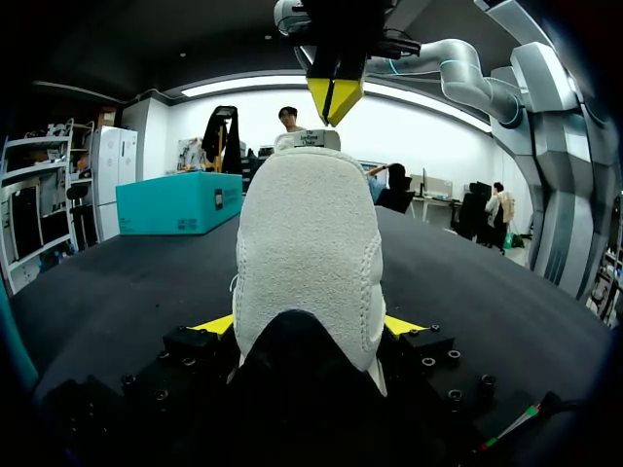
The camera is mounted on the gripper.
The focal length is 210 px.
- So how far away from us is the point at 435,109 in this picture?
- Approximately 275 cm
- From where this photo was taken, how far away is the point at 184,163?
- Approximately 291 cm
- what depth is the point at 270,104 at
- Approximately 282 cm
